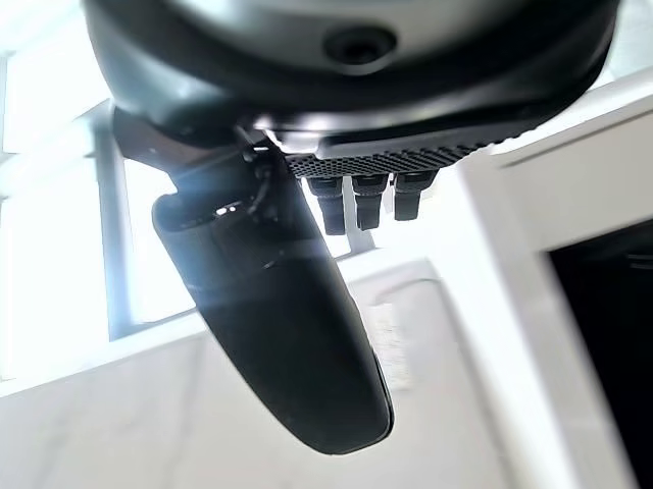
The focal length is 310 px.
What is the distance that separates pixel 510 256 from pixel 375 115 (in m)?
0.259

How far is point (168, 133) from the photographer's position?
0.052m

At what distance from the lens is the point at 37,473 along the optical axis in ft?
3.278

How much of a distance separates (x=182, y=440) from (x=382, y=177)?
1009mm

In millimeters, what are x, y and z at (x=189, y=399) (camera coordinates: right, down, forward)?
(-386, 408, 870)

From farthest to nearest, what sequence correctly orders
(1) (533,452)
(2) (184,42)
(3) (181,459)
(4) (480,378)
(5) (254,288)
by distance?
(3) (181,459) > (4) (480,378) > (1) (533,452) > (5) (254,288) > (2) (184,42)

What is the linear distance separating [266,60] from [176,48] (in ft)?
0.038

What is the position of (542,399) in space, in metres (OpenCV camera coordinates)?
(0.168, 0.112, 0.239)

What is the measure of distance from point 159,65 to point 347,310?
5.4cm

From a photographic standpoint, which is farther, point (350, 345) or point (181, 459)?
point (181, 459)

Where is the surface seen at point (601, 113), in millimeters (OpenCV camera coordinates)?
(255, -132, 282)

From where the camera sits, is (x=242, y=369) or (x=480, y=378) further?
(x=480, y=378)

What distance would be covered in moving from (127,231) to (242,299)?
1.273 metres

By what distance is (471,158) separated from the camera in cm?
27.6

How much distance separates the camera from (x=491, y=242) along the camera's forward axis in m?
0.263

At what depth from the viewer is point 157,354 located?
0.921 meters

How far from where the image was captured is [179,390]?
34.82 inches

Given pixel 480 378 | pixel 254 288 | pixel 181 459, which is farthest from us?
pixel 181 459

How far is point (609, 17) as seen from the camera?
0.038 metres

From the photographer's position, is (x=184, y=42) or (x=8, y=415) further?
(x=8, y=415)

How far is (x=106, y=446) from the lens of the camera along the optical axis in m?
0.930

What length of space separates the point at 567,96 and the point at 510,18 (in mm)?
17

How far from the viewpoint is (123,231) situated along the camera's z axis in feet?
3.657
